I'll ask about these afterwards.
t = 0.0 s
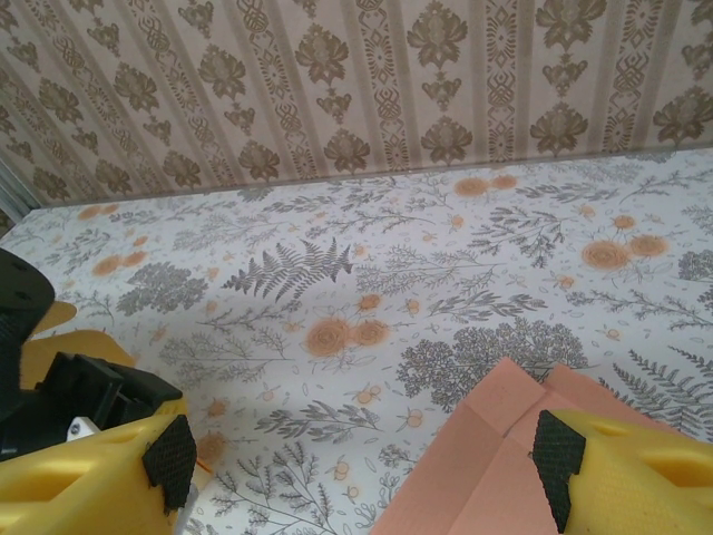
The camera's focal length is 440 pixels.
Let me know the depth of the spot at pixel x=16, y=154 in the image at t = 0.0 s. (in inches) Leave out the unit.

29.4

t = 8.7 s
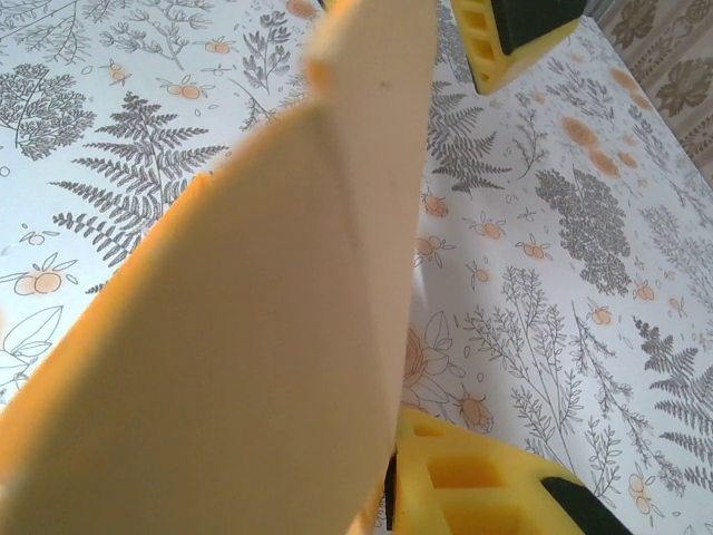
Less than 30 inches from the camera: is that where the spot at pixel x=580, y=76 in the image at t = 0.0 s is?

Yes

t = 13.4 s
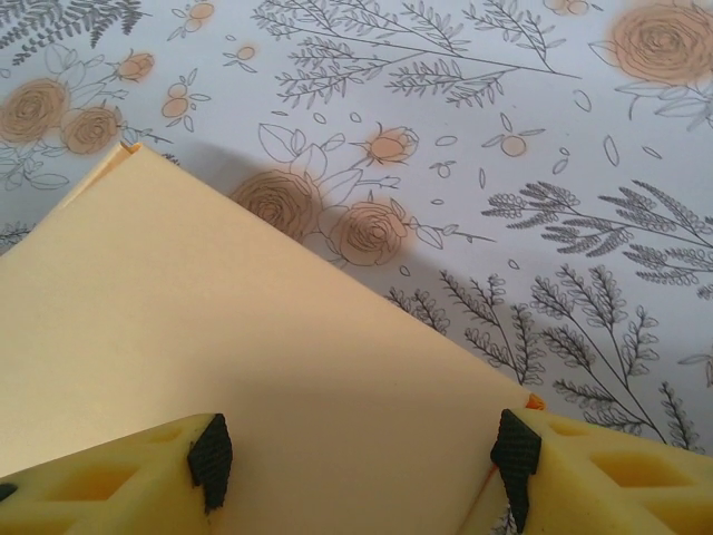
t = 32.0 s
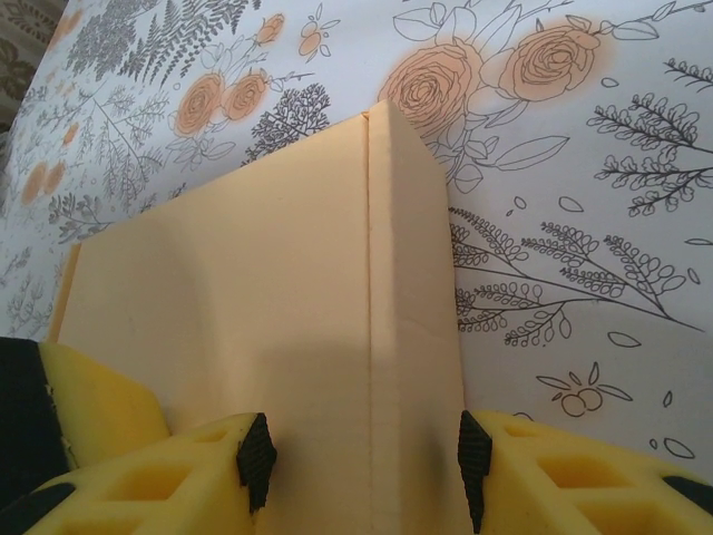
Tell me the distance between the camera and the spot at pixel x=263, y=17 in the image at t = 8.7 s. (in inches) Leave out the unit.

14.1

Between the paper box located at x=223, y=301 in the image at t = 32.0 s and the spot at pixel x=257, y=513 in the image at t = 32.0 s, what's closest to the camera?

spot at pixel x=257, y=513 in the image at t = 32.0 s

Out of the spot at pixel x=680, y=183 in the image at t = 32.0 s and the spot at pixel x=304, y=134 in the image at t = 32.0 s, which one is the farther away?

spot at pixel x=304, y=134 in the image at t = 32.0 s

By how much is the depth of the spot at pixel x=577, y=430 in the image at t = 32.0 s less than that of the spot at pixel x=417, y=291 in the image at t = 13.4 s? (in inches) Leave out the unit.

2.1

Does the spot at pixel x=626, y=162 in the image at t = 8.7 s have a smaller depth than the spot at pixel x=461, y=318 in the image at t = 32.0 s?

No

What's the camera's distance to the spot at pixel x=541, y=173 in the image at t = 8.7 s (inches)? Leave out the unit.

14.4

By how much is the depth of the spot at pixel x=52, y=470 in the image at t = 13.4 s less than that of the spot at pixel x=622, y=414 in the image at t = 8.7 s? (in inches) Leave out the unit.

7.5

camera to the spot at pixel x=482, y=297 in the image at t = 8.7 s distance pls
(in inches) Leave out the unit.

10.7

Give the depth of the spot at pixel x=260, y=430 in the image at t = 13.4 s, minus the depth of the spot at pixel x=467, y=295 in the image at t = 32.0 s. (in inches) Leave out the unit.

-1.0

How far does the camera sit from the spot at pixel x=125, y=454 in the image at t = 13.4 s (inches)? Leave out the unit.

2.8

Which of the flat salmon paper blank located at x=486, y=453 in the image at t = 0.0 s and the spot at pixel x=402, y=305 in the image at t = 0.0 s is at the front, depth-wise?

flat salmon paper blank located at x=486, y=453 in the image at t = 0.0 s

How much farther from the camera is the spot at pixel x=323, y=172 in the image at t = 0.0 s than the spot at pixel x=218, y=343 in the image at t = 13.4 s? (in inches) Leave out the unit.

21.9

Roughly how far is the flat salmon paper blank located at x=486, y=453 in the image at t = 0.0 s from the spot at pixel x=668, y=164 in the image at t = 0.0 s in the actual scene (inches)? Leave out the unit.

16.5

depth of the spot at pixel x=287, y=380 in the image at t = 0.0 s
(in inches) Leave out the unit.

15.8

